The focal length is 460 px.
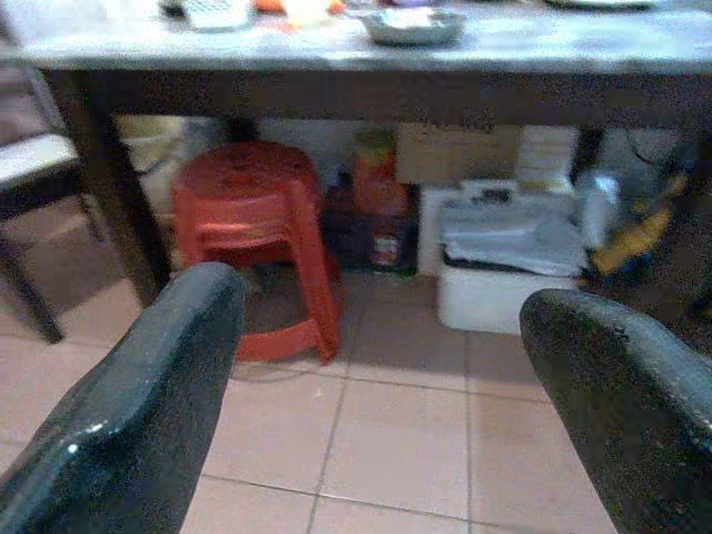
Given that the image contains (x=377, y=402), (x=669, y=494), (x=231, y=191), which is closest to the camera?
(x=669, y=494)

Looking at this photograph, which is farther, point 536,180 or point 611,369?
point 536,180

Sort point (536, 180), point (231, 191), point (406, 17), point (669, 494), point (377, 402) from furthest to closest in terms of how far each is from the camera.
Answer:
point (536, 180)
point (377, 402)
point (231, 191)
point (406, 17)
point (669, 494)

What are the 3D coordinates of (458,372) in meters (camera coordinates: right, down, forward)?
(0.224, 0.242, 1.036)

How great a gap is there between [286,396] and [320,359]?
0.125 meters

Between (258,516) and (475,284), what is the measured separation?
0.641 metres

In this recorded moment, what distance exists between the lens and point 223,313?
8.7cm

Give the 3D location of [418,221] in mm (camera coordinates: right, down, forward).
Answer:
(159, -123, 1249)

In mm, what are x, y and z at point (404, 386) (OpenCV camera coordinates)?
(96, 267, 1006)

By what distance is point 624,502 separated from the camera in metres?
0.070

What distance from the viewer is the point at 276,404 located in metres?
0.981

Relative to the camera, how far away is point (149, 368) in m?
0.062

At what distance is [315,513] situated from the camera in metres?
0.807

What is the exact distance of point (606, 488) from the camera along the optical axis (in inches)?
2.93

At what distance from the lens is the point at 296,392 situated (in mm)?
1006

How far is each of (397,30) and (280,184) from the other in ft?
1.187

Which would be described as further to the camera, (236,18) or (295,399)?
(295,399)

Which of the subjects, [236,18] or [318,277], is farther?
[318,277]

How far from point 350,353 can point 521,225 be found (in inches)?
19.52

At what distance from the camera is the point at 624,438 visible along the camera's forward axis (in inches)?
2.74

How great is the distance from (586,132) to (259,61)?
0.901 m

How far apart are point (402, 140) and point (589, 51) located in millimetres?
589

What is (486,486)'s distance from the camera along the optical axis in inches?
32.71
